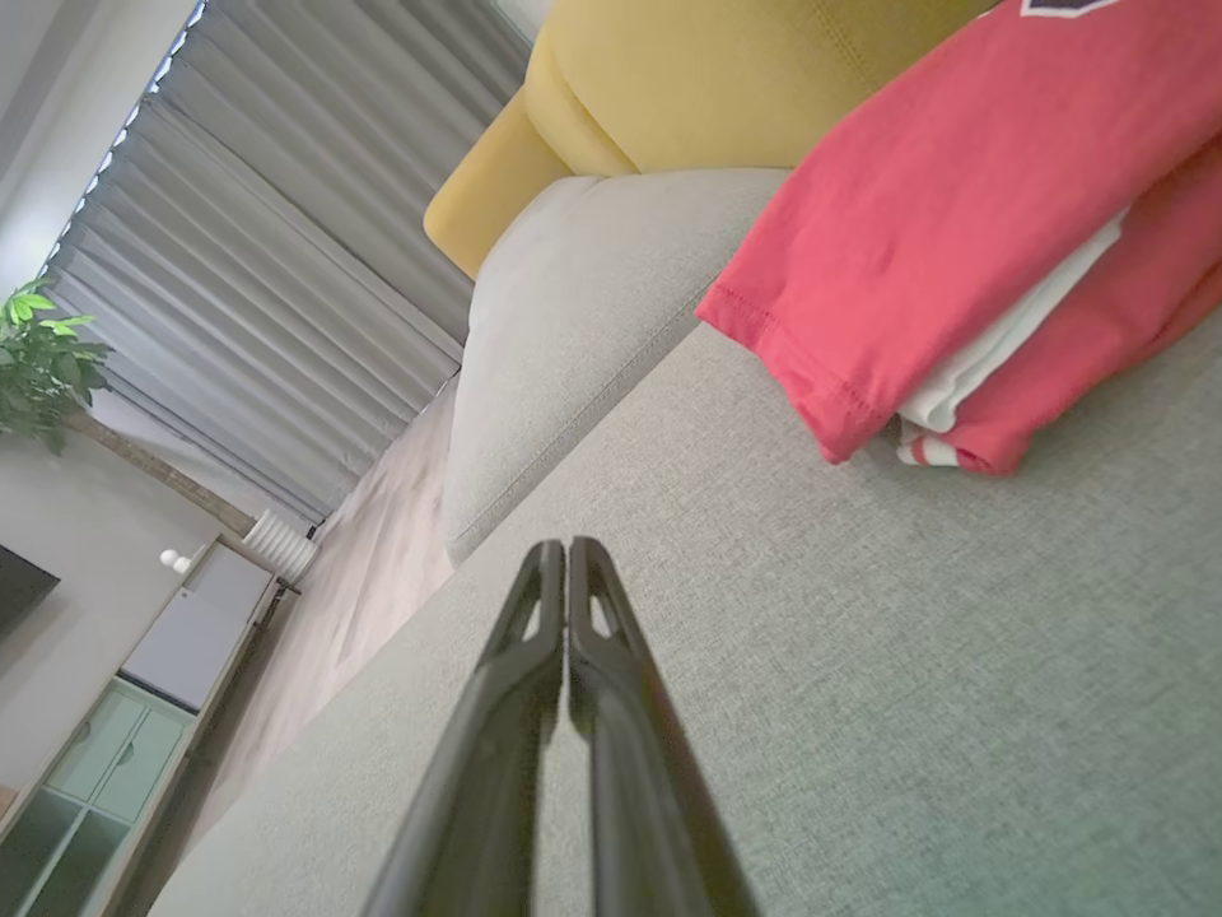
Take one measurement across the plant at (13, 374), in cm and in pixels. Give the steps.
True size ≈ 67.8 cm
Endpoints: (12, 436), (16, 289)
Apparent size = √((16 − 12)² + (436 − 289)²) = 147 px
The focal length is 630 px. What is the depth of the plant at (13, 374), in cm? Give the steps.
Distance = focal length × true size / apparent size = 630 × 67.8 / 147 = 290.6 cm
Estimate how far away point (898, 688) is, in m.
0.162
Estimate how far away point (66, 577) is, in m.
2.639
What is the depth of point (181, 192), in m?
3.241
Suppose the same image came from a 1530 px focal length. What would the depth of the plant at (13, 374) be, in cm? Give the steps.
Distance = focal length × true size / apparent size = 1530 × 67.8 / 147 = 705.7 cm
